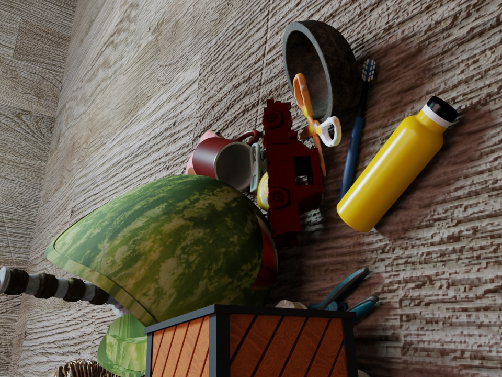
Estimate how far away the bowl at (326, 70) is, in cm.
55.6
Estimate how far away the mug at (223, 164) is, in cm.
72.9
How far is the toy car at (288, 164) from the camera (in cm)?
56.7
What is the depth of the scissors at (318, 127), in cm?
55.5
